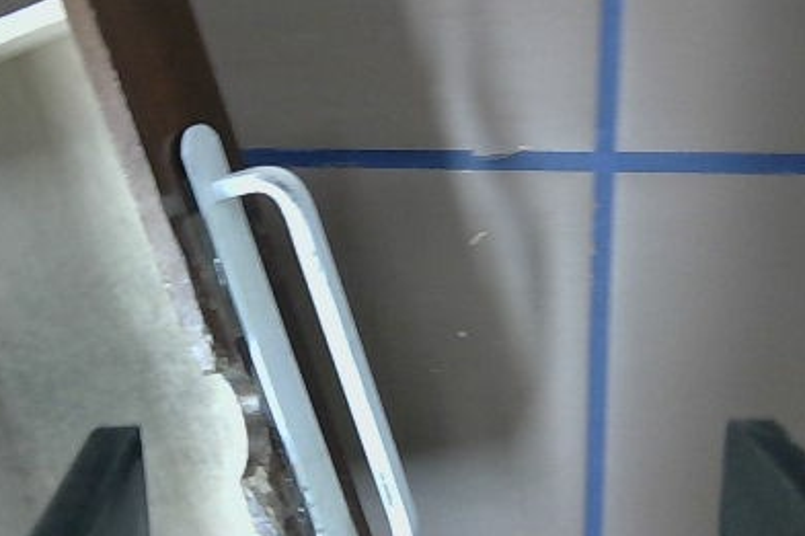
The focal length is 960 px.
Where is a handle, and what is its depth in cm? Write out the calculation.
Location: (220, 187)
Edge pixels: (261, 382), (362, 347)
Size in pixels = sqrt((362 - 261)^2 + (382 - 347)^2) = 107 px
Actual size: about 3.9 cm
Depth = focal length * actual size / size in pixels = 960 * 3.9 / 107 = 35.0 cm
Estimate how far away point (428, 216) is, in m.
0.486
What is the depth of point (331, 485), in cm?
36.7
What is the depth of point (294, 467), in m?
0.353
